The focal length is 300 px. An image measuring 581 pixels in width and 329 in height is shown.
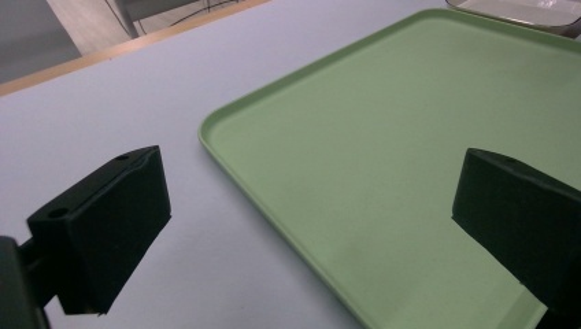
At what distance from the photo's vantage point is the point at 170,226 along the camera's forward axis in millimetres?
207

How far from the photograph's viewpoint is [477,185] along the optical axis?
0.086 metres

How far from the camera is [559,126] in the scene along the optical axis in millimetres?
243

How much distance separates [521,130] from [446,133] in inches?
2.38

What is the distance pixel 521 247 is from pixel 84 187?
0.107 meters

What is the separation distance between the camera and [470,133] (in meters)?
0.246

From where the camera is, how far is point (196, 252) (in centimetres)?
19.2

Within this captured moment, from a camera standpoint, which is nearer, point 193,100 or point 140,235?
point 140,235

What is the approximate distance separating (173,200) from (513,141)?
0.271 meters

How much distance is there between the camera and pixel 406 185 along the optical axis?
0.704 ft

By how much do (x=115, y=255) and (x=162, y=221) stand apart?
0.071 ft

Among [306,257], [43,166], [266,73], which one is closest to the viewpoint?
[306,257]

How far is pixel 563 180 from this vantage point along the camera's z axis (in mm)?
206

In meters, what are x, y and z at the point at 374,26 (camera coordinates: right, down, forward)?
(0.118, -0.189, 0.407)

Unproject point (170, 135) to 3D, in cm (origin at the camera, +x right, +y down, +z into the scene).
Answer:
(-11.2, -2.7, 28.0)

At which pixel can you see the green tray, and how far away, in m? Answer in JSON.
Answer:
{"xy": [411, 136], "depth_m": 0.249}

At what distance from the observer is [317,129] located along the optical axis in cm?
26.4

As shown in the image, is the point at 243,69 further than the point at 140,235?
Yes
